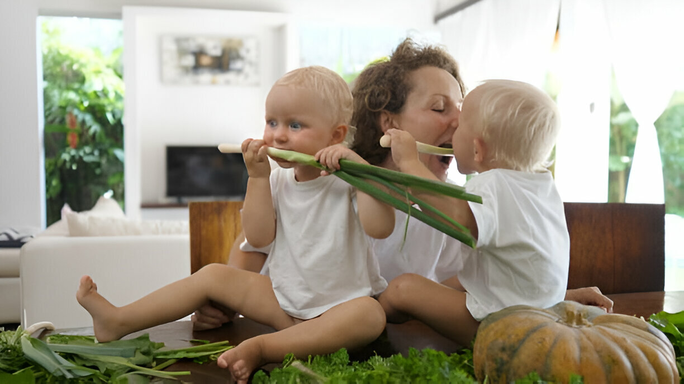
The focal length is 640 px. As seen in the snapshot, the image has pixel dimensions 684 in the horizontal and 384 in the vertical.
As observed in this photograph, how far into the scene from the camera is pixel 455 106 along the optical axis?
53.9 inches

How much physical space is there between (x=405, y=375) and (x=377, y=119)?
0.79m

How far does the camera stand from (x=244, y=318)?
1345 millimetres

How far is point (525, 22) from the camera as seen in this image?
5.54 meters

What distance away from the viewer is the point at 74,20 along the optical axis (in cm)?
771

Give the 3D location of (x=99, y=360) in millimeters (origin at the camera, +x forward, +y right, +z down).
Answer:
(935, -356, 248)

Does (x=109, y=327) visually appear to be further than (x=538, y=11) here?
No

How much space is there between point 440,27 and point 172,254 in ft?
17.7

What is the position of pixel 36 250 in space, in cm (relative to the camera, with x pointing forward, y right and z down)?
(297, -142, 27)

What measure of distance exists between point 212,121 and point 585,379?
24.2 ft

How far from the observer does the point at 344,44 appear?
781cm

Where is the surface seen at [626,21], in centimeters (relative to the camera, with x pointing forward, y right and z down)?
(441, 197, -118)

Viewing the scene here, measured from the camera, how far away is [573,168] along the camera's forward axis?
4.88 metres

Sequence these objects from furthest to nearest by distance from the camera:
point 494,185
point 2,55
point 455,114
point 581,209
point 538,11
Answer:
point 2,55 → point 538,11 → point 581,209 → point 455,114 → point 494,185

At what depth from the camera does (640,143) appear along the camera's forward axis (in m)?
4.35

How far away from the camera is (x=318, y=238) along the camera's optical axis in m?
1.17

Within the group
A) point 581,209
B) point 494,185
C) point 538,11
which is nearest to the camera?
point 494,185

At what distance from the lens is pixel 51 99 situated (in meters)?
7.66

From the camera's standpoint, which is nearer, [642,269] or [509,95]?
[509,95]

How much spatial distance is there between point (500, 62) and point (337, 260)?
5.13 metres

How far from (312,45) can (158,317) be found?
22.7ft

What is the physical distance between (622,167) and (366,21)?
3.72 meters
